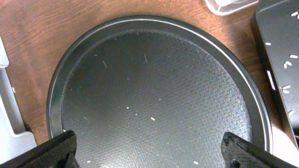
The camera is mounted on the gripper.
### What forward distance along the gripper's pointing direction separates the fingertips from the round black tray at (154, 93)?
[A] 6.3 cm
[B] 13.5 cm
B

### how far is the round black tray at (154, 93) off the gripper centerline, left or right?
right 0.9 cm

